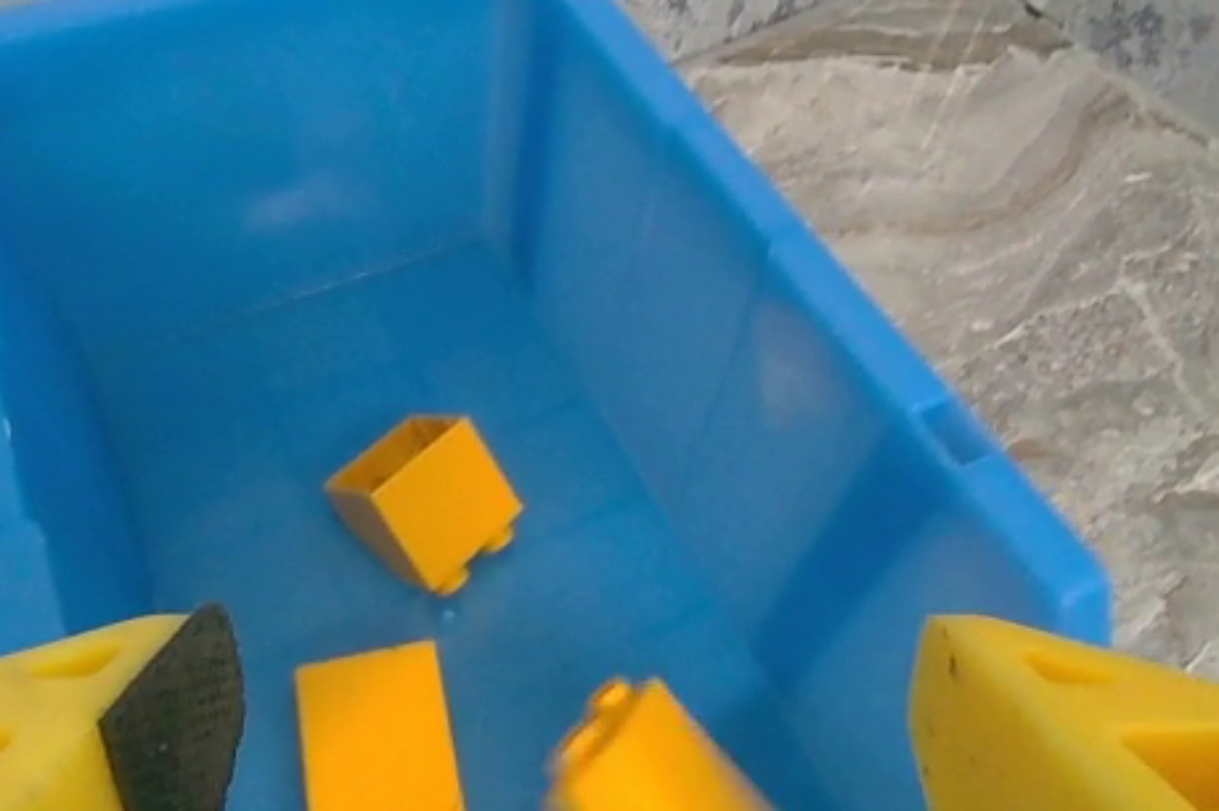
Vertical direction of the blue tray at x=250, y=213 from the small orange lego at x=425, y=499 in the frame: up
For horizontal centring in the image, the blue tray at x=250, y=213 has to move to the right.
